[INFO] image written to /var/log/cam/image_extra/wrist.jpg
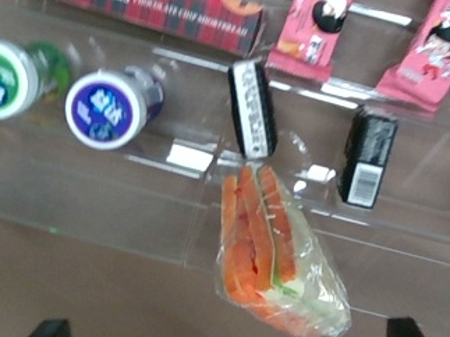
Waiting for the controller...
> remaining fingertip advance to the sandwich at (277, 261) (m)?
0.157m
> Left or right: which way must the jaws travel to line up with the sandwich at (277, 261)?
right
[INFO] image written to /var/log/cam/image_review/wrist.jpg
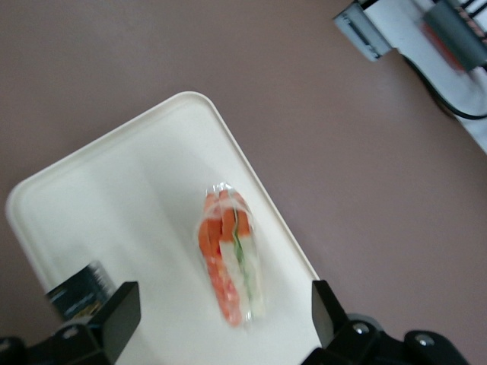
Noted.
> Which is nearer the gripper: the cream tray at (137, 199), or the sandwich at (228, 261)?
the sandwich
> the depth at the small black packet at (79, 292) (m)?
0.306m
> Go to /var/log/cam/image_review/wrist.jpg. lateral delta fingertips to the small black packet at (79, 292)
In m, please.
left 0.167m
